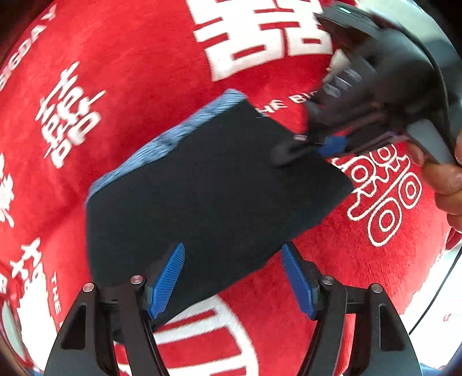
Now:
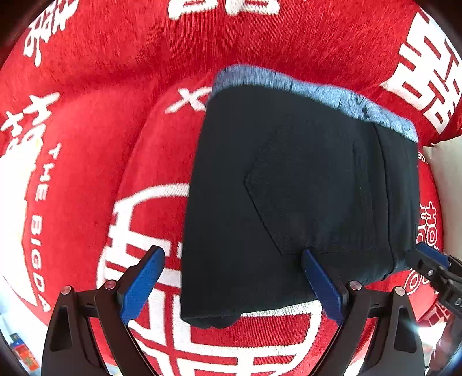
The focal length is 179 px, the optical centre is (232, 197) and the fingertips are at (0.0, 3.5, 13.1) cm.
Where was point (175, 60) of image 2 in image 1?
[81, 189]
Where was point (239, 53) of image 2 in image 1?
[106, 159]
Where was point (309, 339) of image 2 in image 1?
[247, 349]
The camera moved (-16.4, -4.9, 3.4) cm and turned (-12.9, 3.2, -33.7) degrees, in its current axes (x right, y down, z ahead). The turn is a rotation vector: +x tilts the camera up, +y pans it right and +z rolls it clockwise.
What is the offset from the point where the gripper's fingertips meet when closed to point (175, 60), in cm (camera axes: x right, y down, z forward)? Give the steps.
Same point in image 1: (81, 189)
Lens distortion: too large to triangulate
Depth ≈ 19.8 cm
Right of the camera ≈ -8.6 cm
Down from the camera ≈ -20.2 cm
Offset = (right, down, depth) - fingertips = (-8.6, -20.2, 19.8) - (0.0, 3.5, 13.1) = (-8.6, -23.7, 6.7) cm
Is that point where the fingertips would close? no
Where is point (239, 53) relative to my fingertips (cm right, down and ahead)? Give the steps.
Same point in image 1: (106, 159)
Lens distortion: too large to triangulate
Depth ≈ 18.8 cm
Right of the camera ≈ 1.0 cm
Down from the camera ≈ -19.9 cm
Offset = (right, down, depth) - fingertips = (1.0, -19.9, 18.8) - (0.0, 3.5, 13.1) = (1.0, -23.4, 5.7) cm
Is that point where the fingertips would close? no
